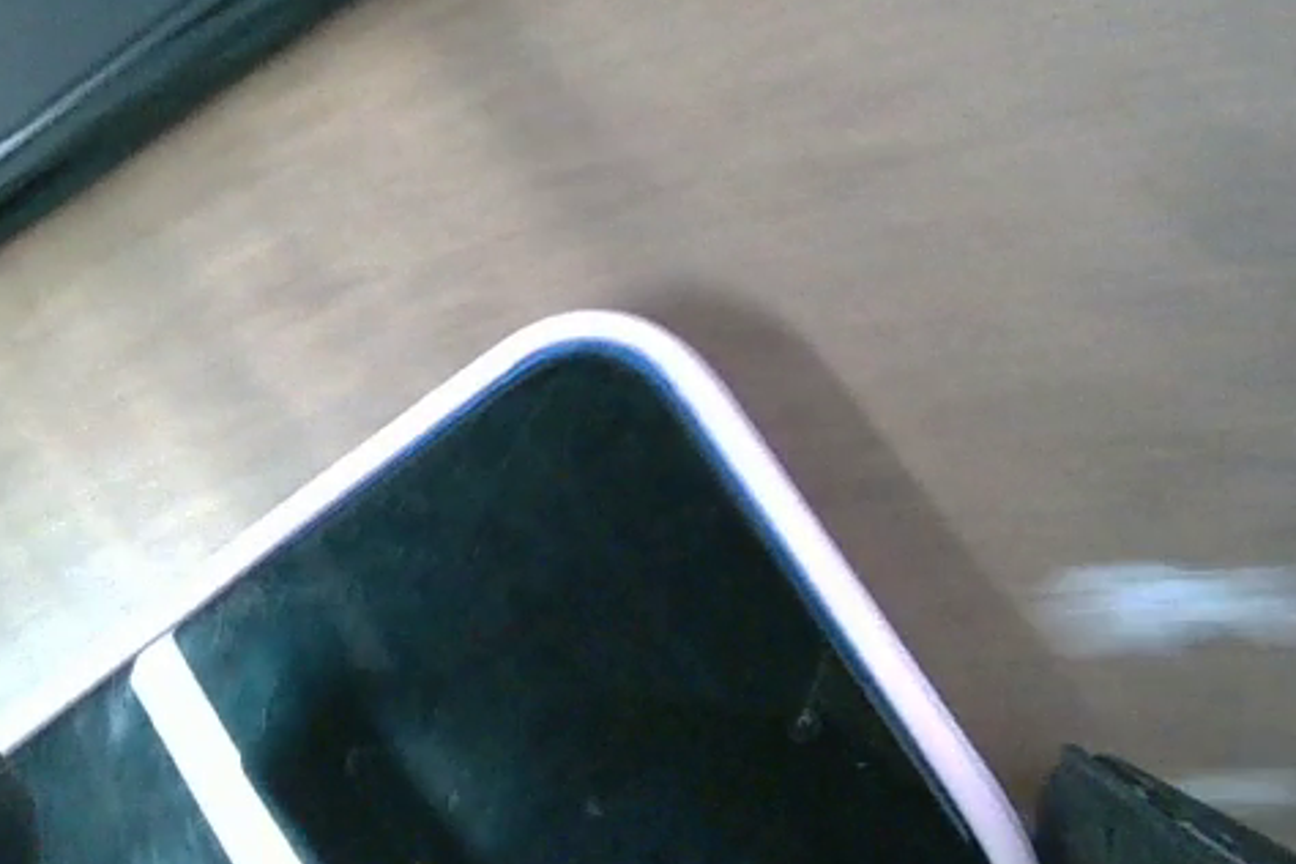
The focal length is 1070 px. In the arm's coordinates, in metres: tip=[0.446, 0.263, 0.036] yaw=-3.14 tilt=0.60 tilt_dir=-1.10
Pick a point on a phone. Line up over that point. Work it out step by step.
Phone: at (534, 764)
Where the gripper would land: (572, 789)
Gap right in the picture ≈ -0.004 m
Gap up in the picture ≈ 0.002 m
Picture right, in the arm's axes = (cos(yaw), sin(yaw)) = (cos(-3.14), sin(-3.14)) = (-1.000, -0.002)
Picture up, in the arm's axes = (-sin(yaw), cos(yaw)) = (0.002, -1.000)
Move = gap right * picture right + gap up * picture up = -0.004 * (-1.000, -0.002) + 0.002 * (0.002, -1.000) = (0.004, -0.002) m
Target = tip + move = (0.446, 0.263) + (0.004, -0.002) = (0.450, 0.261) m
Distance to move = sqrt(0.004^2 + (-0.002)^2) = 0.004 m
Lined up already (within 0.02 m)? 0.004 < 0.02, so yes
